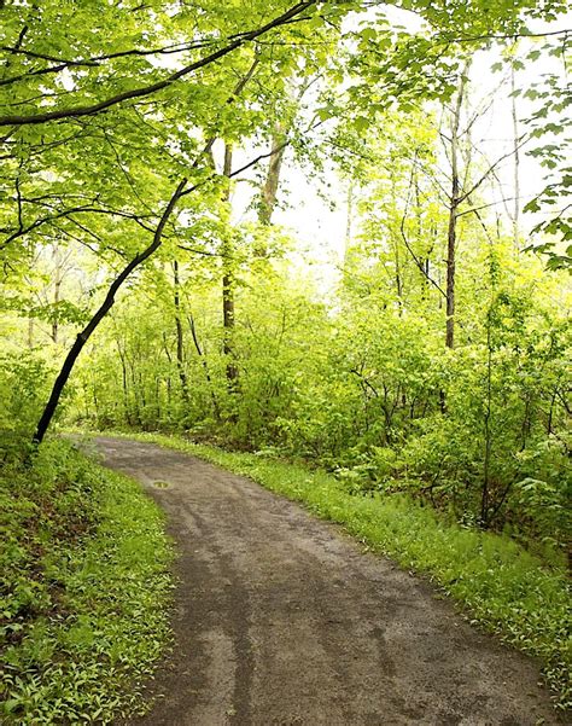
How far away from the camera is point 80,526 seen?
8734 millimetres

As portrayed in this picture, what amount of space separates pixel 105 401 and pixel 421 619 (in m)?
25.3

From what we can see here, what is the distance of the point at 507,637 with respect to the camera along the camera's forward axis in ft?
19.3

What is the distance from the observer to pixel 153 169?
922 cm

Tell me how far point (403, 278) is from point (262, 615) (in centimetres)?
1463

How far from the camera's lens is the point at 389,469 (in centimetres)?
1226

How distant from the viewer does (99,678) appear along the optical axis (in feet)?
16.8

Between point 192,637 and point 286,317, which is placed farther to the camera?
point 286,317

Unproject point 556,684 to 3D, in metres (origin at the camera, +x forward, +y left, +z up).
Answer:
(5.07, -2.50, -2.97)

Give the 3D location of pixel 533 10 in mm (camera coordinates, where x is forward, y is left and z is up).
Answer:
(5414, -2444, 3473)

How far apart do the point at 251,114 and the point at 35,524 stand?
258 inches

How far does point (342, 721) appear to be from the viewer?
4.56m

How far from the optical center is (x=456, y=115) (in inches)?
466

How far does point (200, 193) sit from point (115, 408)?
809 inches

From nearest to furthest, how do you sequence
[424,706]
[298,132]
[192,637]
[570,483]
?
[424,706] < [192,637] < [570,483] < [298,132]

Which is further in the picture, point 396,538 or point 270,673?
point 396,538

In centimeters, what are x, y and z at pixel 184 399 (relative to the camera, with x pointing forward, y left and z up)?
(2341, 434, -154)

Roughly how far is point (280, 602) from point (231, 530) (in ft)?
9.91

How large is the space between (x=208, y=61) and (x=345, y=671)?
19.4 ft

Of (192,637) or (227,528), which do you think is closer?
(192,637)

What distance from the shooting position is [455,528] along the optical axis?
905 cm

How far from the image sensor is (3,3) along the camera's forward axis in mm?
6363

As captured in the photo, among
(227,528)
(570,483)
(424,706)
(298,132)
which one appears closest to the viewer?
(424,706)
